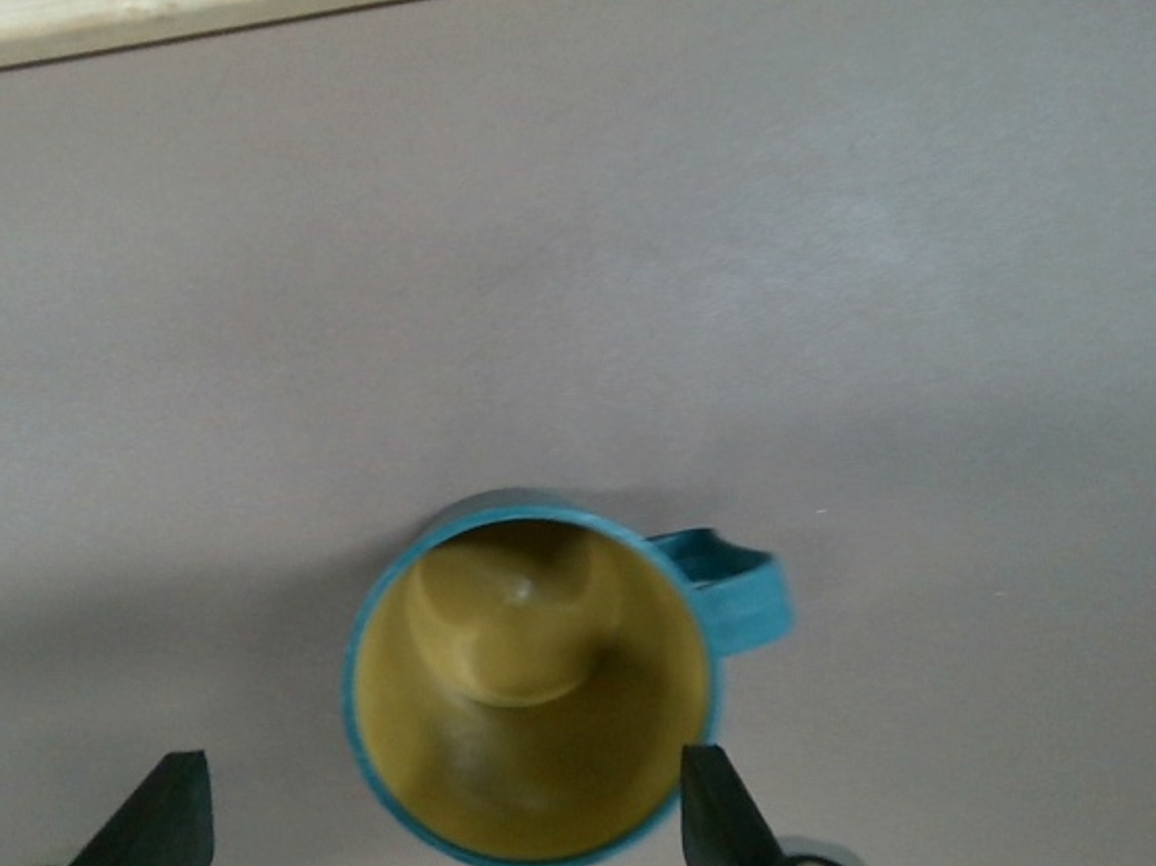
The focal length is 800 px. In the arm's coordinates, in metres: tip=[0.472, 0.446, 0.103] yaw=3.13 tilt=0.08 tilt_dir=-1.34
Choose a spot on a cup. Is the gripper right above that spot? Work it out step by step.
Cup: at (538, 647)
Spot straight below the gripper: (468, 647)
Error right in the image ≈ 0.023 m
Error up in the image ≈ -0.001 m
Image right, in the arm's axes = (cos(yaw), sin(yaw)) = (cos(3.13), sin(3.13)) = (-1.000, 0.012)
Image up, in the arm's axes = (-sin(yaw), cos(yaw)) = (-0.012, -1.000)
Move = error right × image right + error up × image up = 0.023 × (-1.000, 0.012) + (-0.001) × (-0.012, -1.000) = (-0.023, 0.001) m
Goal = tip + move = (0.472, 0.446) + (-0.023, 0.001) = (0.449, 0.447) m
Length of the move = √((-0.023)² + 0.001²) = 0.023 m
Lined up (within 0.02 m)? 0.023 ≥ 0.02, so no
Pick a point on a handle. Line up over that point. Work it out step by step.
Handle: at (739, 590)
Spot straight below the gripper: (468, 647)
Error right in the image ≈ 0.068 m
Error up in the image ≈ 0.030 m
Image right, in the arm's axes = (cos(yaw), sin(yaw)) = (cos(3.13), sin(3.13)) = (-1.000, 0.012)
Image up, in the arm's axes = (-sin(yaw), cos(yaw)) = (-0.012, -1.000)
Move = error right × image right + error up × image up = 0.068 × (-1.000, 0.012) + 0.030 × (-0.012, -1.000) = (-0.068, -0.029) m
Goal = tip + move = (0.472, 0.446) + (-0.068, -0.029) = (0.404, 0.417) m
Length of the move = √((-0.068)² + (-0.029)²) = 0.074 m
Lined up already (within 0.02 m)? 0.074 ≥ 0.02, so no
